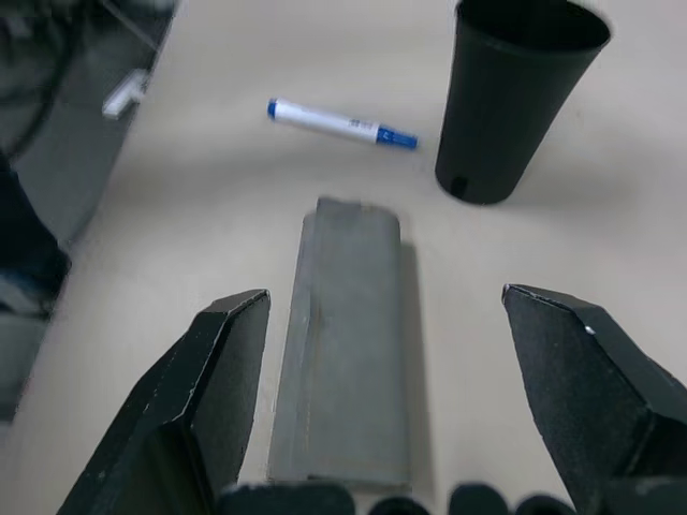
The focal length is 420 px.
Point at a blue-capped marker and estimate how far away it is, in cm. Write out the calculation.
Pixel: (280, 109)
Edge pixels: (267, 107), (416, 144)
Apparent span = √((416 - 267)² + (144 - 107)²) = 154 px
Physical span ≈ 12.5 cm
Depth = focal length × physical span / apparent span = 420 × 12.5 / 154 = 34.1 cm
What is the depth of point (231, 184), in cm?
29.8
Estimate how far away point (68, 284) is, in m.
0.246
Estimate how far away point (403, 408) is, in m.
0.181
